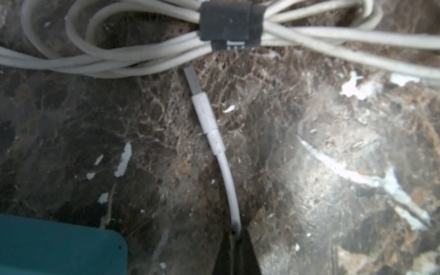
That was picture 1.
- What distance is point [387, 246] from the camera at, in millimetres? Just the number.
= 100
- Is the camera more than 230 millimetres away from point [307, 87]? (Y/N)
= N
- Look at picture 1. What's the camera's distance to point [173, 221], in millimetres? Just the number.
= 113
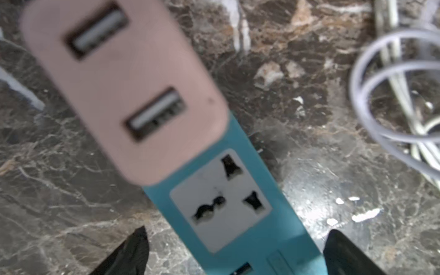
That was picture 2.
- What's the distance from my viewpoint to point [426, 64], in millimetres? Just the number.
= 113
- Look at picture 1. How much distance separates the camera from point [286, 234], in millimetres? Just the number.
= 106
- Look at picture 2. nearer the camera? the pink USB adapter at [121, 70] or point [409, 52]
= pink USB adapter at [121, 70]
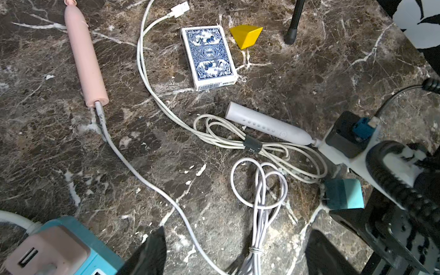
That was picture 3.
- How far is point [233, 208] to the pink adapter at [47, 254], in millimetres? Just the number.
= 185
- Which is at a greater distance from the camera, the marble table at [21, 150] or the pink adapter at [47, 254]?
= marble table
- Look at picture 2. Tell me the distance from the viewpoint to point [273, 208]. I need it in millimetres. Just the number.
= 95
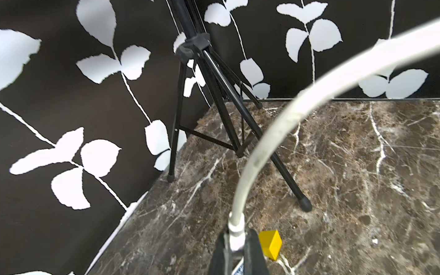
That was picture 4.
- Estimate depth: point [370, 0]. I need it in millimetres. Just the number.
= 407
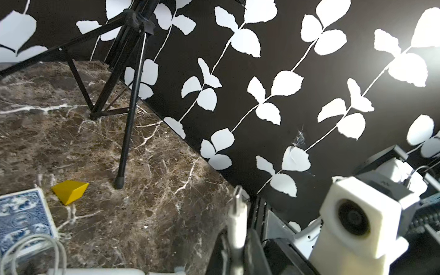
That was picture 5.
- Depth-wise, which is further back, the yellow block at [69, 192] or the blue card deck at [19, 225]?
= yellow block
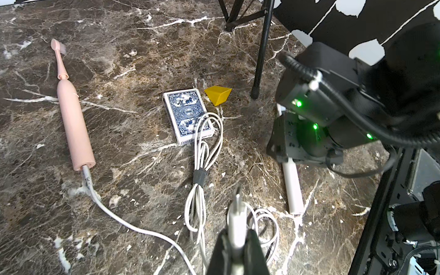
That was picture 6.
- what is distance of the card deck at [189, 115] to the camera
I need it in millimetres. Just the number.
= 364
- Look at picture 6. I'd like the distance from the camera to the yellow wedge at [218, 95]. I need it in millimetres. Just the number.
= 392
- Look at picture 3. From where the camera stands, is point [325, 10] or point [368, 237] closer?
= point [368, 237]
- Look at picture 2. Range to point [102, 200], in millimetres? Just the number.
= 126
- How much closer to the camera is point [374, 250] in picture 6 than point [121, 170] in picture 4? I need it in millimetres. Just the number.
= 144
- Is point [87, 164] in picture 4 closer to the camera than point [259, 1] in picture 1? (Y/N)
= N
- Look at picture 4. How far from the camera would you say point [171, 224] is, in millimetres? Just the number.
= 458
